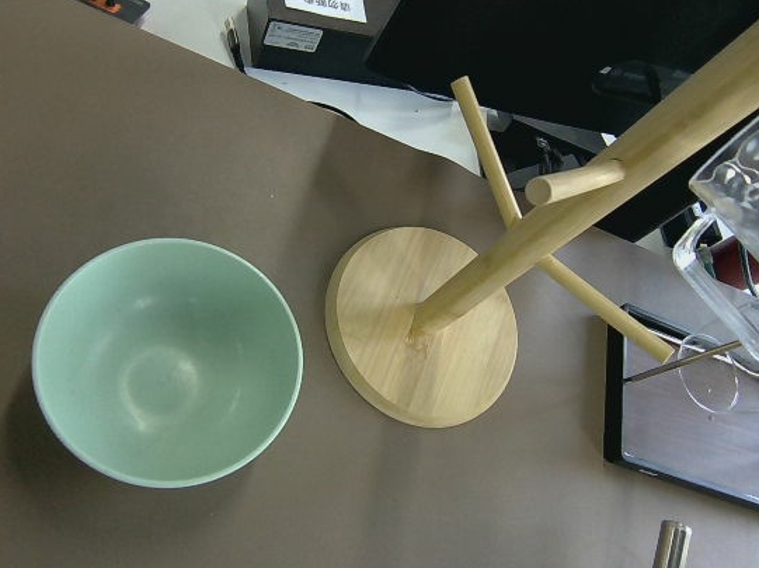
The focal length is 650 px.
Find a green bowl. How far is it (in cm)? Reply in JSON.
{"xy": [167, 355], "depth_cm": 38.0}
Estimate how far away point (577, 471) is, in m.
0.475
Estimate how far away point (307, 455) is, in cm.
40.2
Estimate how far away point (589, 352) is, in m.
0.524
